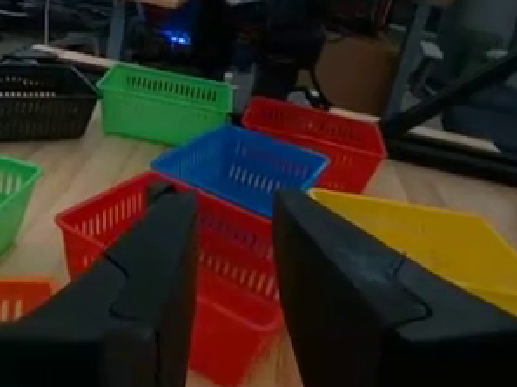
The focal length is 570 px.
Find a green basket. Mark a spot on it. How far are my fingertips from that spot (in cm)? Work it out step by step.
Where the fingertips would meet: pixel (243, 220), depth ≈ 11.0 cm
Green basket: pixel (162, 107), depth ≈ 65.9 cm
Ahead = object depth − fingertip depth = 65.9 − 11.0 = 54.9 cm
Right of the fingertips ≈ -4.4 cm
Down from the fingertips ≈ -3.6 cm
Straight-line distance = √(ahead² + right² + down²) = √(54.9² + (-4.4)² + (-3.6)²) = 55.2 cm
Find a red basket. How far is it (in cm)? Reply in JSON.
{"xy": [241, 321], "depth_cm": 31.0}
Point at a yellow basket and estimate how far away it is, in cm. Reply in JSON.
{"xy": [449, 239], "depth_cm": 47.6}
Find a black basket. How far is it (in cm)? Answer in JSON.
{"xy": [20, 103], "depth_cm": 59.6}
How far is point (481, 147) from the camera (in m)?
0.820
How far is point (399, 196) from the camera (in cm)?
64.9
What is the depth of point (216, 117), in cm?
65.6
